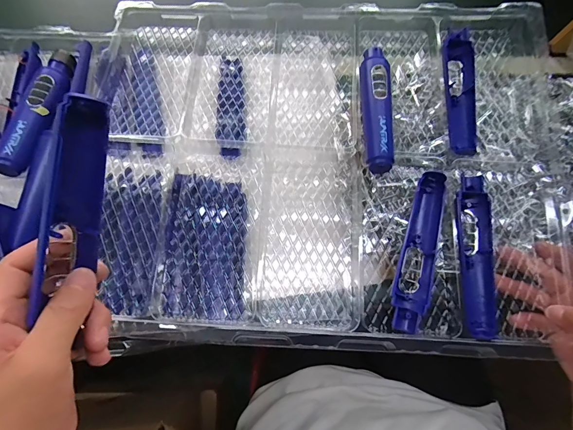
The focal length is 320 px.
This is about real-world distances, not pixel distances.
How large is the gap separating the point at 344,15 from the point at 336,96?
0.118m

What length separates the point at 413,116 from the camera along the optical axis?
0.418m

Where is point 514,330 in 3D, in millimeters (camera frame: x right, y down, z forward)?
(245, 124, 347)

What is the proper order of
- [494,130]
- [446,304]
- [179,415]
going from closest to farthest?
1. [446,304]
2. [494,130]
3. [179,415]

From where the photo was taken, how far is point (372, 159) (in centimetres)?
36.5

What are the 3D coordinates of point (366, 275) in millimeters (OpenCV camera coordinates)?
(88, 67, 358)

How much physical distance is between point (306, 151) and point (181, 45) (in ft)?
0.770

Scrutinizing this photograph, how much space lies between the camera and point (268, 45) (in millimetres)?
437

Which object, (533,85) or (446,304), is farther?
(533,85)

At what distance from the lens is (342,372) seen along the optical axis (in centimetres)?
45.6

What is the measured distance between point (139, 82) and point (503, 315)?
515 mm

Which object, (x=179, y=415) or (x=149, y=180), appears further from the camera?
(x=179, y=415)

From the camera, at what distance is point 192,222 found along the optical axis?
361mm

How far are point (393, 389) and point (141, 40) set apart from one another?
0.585m

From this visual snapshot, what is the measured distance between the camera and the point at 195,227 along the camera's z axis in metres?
0.360

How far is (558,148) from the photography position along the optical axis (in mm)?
404

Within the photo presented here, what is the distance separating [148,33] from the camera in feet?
1.480

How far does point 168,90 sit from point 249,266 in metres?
0.255

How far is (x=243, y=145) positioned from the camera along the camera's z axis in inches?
15.51

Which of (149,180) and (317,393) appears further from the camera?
(317,393)

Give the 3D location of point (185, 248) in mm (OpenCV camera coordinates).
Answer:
(-110, 36, 354)

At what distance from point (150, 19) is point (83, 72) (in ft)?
0.382

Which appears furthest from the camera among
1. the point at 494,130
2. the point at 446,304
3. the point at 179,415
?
the point at 179,415
